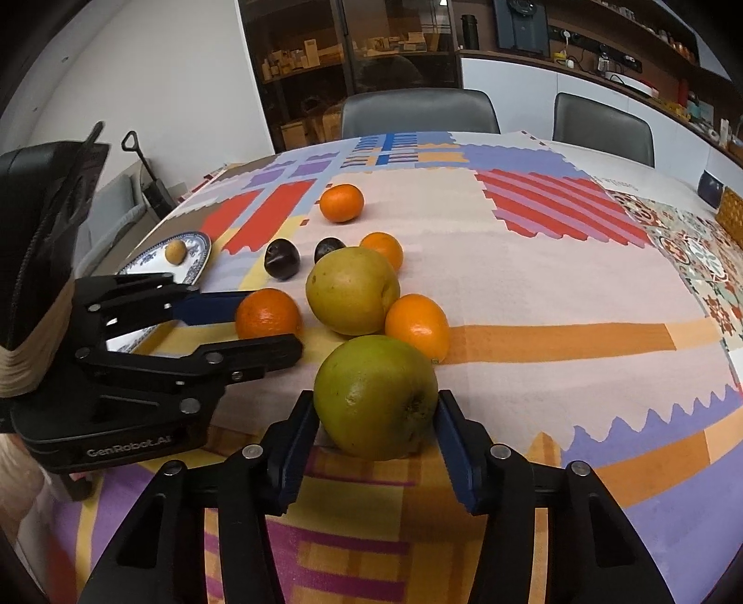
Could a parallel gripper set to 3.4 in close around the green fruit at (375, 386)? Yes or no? Yes.
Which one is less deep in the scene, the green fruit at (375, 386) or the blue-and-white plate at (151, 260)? The green fruit.
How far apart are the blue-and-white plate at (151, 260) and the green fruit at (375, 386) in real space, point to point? About 361 mm.
